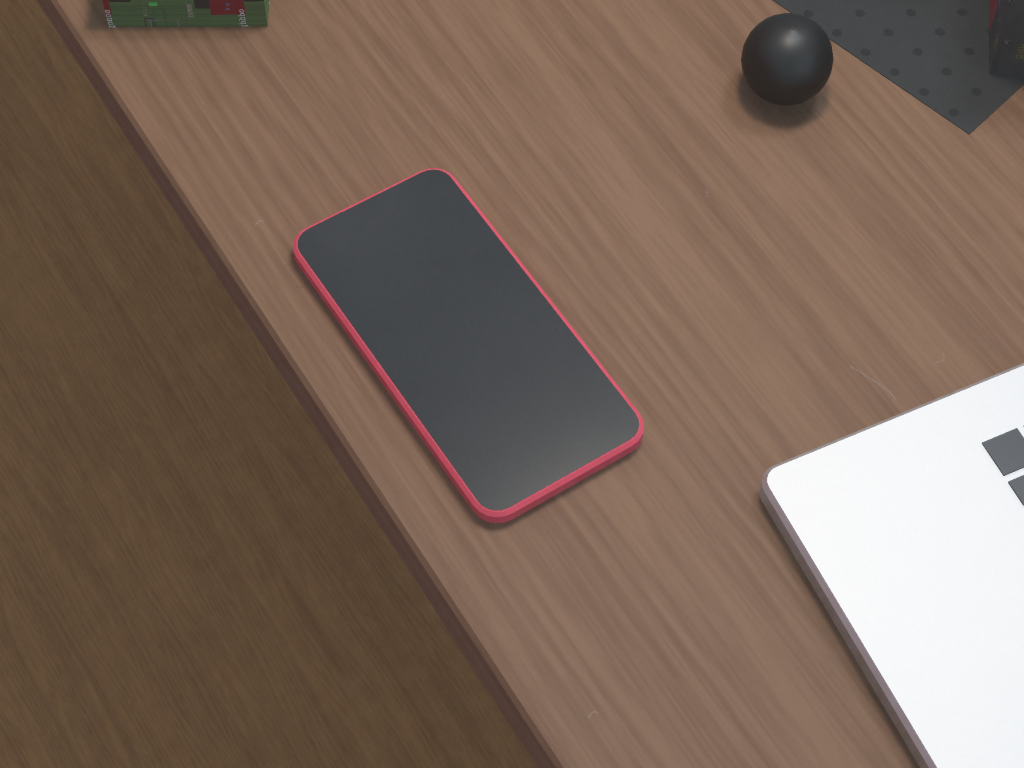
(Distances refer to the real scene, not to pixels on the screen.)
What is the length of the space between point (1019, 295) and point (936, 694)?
0.192 metres

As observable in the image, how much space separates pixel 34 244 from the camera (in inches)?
70.78

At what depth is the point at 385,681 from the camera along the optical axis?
1.576 metres

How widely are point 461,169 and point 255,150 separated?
9.0cm

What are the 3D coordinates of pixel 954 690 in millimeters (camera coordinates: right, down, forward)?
(160, 111, 722)

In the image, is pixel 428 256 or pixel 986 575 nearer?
pixel 986 575

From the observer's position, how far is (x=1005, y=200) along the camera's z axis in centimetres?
85.3

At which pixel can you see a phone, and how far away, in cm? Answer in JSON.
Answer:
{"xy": [468, 344], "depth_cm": 80.3}

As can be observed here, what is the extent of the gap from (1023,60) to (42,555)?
101.1cm

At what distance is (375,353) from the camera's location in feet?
2.628

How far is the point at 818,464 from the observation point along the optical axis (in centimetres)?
77.1

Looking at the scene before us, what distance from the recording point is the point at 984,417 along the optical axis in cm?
78.2

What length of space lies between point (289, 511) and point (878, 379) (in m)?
0.920

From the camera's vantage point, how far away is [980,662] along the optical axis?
0.727m

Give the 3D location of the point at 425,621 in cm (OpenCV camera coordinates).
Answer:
(-7.0, 19.1, 160.4)

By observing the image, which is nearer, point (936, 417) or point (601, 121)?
point (936, 417)

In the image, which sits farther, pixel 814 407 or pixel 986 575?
pixel 814 407

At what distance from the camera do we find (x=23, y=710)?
61.49 inches
